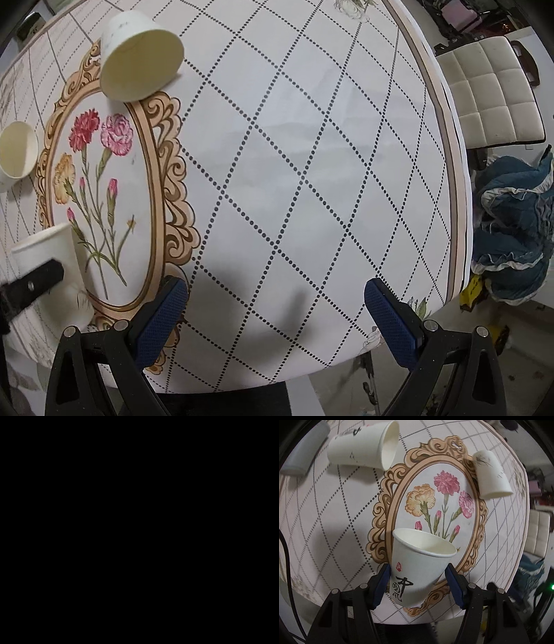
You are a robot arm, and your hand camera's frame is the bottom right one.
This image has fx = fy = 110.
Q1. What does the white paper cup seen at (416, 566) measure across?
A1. ~5.6 centimeters

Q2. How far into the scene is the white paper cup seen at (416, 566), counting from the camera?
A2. ~8.8 centimeters

